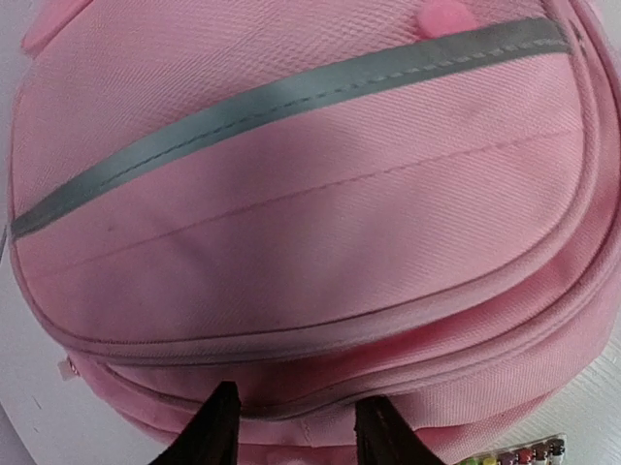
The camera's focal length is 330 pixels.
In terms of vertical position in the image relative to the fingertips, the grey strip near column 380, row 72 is further up.
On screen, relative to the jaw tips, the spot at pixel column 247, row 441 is lower.
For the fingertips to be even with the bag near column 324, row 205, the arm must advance 0.020 m.
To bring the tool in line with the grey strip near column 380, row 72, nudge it right.
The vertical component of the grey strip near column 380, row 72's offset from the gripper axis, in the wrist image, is 0.090 m up.
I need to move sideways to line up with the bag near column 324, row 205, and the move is 0.006 m to the right.
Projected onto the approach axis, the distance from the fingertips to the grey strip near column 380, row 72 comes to 0.029 m.
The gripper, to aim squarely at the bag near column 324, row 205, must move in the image up.
